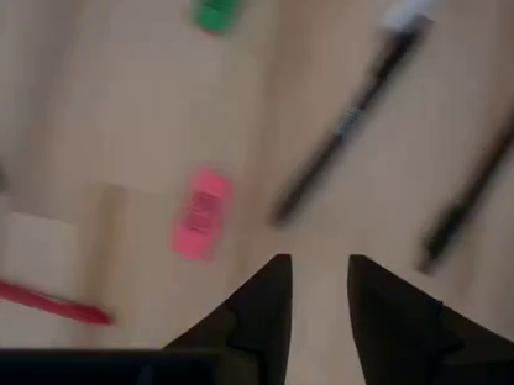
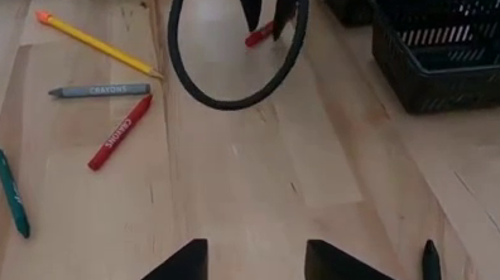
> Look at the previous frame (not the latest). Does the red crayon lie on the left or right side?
Left.
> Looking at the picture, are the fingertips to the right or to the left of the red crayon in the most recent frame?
Right.
